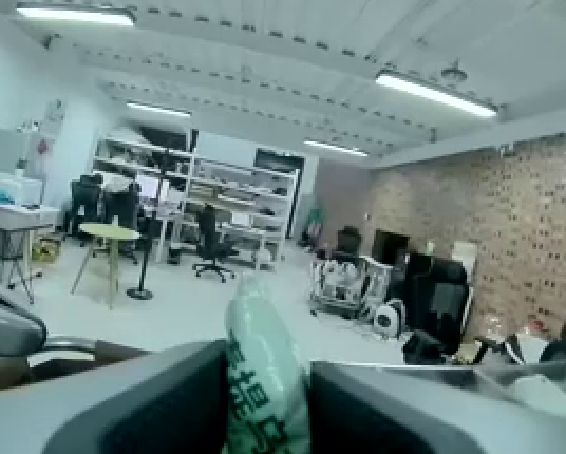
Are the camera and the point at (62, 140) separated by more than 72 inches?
yes

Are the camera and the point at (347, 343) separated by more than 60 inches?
yes

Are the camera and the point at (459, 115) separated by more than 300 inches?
no

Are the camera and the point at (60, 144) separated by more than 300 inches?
no

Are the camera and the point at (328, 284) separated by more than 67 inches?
yes

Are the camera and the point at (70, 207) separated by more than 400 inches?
no

